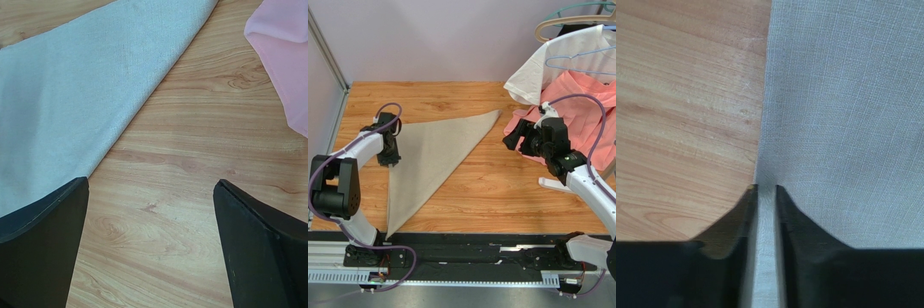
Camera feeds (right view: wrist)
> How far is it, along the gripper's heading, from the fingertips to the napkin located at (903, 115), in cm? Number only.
2.8
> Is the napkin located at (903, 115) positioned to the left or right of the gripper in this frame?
right
